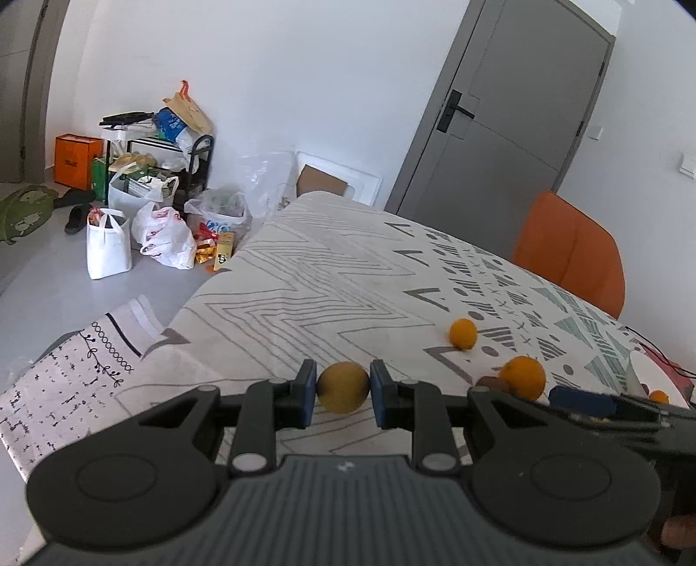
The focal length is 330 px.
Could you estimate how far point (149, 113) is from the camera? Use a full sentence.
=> Point (149, 113) has a depth from the camera of 136.6 centimetres.
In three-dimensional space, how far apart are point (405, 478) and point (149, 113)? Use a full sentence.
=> The straight-line distance between point (405, 478) and point (149, 113) is 200.7 centimetres.
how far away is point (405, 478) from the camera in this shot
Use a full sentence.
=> In camera coordinates, point (405, 478) has a depth of 5.5 centimetres.
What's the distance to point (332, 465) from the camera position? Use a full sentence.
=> Point (332, 465) is at a depth of 5.9 centimetres.
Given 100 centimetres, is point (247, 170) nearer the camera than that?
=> No.
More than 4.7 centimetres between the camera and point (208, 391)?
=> Yes.
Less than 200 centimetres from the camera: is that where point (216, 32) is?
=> Yes.
